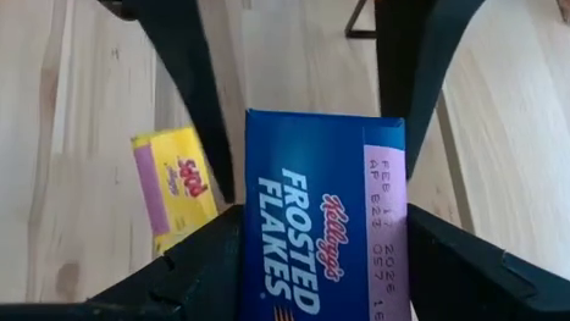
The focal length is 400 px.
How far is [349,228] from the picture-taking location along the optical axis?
91mm

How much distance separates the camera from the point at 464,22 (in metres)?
0.12

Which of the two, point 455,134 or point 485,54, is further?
point 485,54

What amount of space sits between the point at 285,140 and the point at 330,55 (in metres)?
0.35

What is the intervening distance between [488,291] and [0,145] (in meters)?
0.40

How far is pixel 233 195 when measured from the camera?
0.13 meters

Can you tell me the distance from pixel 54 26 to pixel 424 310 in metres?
0.43

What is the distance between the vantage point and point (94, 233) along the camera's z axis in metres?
0.34

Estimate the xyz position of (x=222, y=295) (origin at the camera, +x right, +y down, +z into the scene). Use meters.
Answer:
(-0.013, 0.028, 0.081)

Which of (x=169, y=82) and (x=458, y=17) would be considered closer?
(x=458, y=17)

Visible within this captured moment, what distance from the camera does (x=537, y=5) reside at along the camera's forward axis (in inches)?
11.70

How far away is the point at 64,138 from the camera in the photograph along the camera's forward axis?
0.36 meters

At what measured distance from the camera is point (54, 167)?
34.8 cm

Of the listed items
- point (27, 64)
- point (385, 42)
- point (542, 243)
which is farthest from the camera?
point (27, 64)

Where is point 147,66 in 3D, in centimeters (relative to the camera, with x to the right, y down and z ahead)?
(-13.7, -9.3, 39.2)

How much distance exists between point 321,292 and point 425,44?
82 mm

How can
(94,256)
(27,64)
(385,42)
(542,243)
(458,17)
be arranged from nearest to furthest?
(458,17) → (385,42) → (542,243) → (94,256) → (27,64)

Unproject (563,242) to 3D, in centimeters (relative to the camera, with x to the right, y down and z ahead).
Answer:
(17.1, 5.0, 24.0)

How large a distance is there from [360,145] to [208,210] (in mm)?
155

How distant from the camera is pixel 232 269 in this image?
8.7cm

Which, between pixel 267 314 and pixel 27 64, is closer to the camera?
pixel 267 314

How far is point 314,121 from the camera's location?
9.7 cm

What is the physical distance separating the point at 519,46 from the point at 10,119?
1.398 ft
